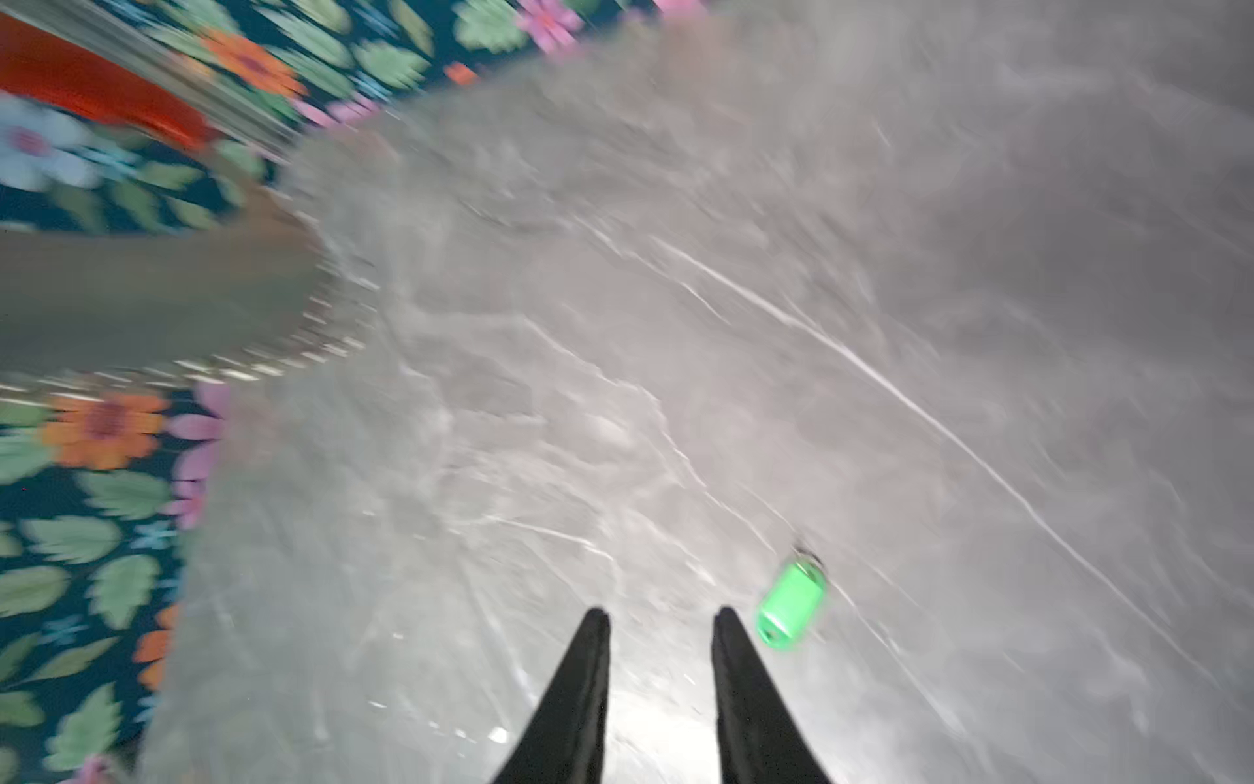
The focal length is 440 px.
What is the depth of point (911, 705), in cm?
21.5
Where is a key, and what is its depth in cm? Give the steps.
Position in the image: (791, 606)
Opposite edges: (766, 645), (818, 558)
Span in pixels = sqrt((818 - 766)^2 + (645 - 558)^2) = 101 px
Actual span ≈ 5.4 cm
Depth = focal length * actual span / span in pixels = 440 * 5.4 / 101 = 23.5 cm
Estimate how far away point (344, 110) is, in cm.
55.5
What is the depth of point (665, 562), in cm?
27.8
